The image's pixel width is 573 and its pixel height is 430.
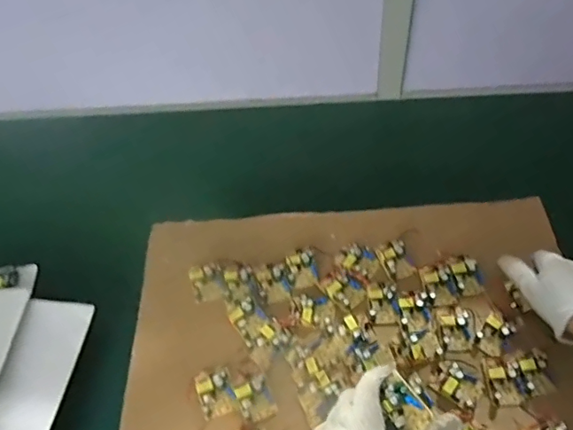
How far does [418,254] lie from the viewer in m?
0.600

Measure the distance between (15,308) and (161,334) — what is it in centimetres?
21.5

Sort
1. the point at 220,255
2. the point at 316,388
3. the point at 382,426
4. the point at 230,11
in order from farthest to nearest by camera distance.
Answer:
the point at 230,11 → the point at 220,255 → the point at 316,388 → the point at 382,426

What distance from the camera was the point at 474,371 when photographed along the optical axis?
50.2cm

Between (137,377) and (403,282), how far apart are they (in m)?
0.312

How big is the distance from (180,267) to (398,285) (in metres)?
0.262

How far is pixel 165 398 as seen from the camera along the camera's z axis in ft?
1.705

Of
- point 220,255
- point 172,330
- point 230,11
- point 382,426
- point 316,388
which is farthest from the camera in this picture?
point 230,11

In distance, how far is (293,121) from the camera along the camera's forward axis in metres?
0.893

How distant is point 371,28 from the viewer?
2.748 feet

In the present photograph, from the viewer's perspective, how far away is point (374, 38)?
84.7 cm

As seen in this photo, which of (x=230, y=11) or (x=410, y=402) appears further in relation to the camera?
(x=230, y=11)

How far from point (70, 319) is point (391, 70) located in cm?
64.2

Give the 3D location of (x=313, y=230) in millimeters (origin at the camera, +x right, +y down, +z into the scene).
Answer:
(37, 22, 631)

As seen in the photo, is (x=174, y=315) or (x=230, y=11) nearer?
(x=174, y=315)

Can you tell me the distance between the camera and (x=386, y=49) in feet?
2.806

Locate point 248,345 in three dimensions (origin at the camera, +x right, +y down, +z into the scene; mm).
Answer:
(-39, 142, 535)

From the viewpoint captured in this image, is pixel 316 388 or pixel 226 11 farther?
pixel 226 11

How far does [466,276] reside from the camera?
0.567 meters

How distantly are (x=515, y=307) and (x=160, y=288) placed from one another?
0.408 metres

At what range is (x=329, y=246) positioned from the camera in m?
0.623

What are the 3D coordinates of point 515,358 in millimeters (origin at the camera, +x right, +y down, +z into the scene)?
(243, 152, 493)

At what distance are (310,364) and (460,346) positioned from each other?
16.6cm
